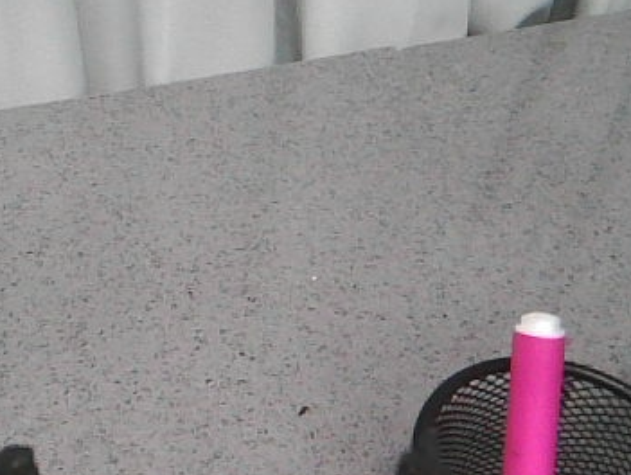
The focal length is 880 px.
How far back from the lens is pixel (204, 434)? Looks like 0.37 metres.
Checking: how far is pixel (606, 24) from my camera right now? It's 0.70 metres away.
Is pixel (177, 310) in excess of 0.6 metres from the lens? Return a boolean. false
From this vantage point, how far off is pixel (211, 62)? 0.58 metres, roughly.
what depth is pixel (428, 330) at Pixel (428, 330) sits about 0.44 metres away.
Depth-wise, pixel (426, 105) or pixel (579, 389): which comes first? Pixel (579, 389).
